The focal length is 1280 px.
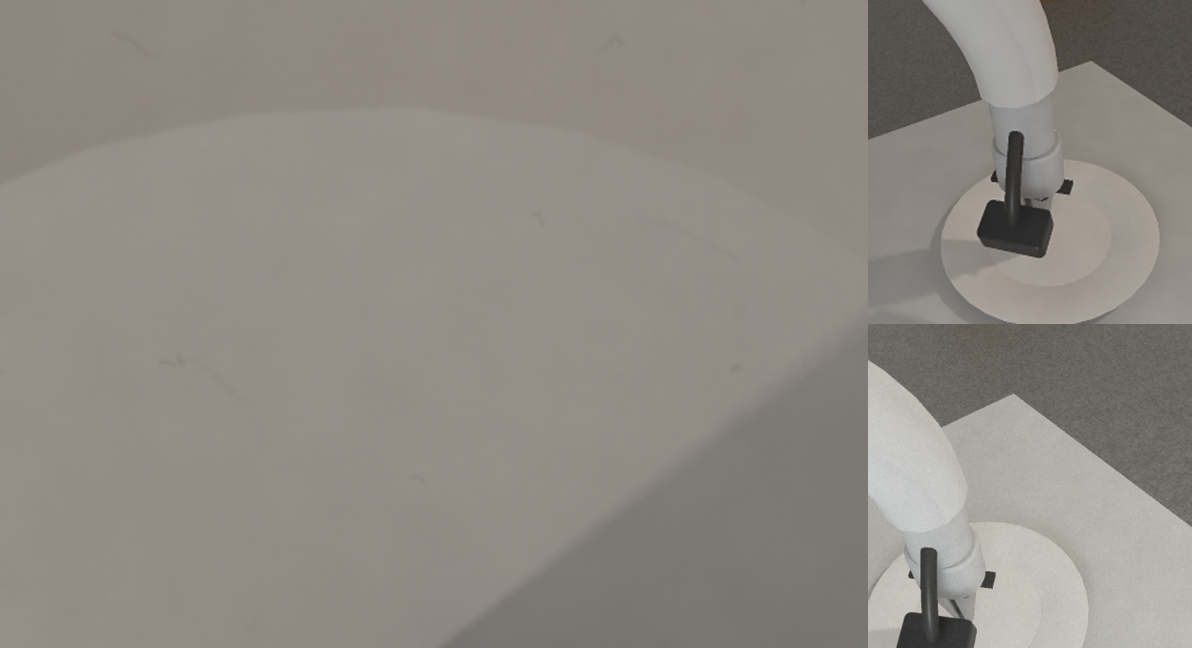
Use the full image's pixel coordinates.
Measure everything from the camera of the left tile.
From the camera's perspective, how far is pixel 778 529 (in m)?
0.12

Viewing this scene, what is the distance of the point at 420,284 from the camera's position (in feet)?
0.35

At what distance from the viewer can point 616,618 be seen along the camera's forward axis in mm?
121

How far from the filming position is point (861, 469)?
4.64 inches

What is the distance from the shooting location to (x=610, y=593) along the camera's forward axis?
120 mm

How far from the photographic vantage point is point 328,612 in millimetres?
118

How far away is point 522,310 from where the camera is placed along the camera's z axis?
110 millimetres
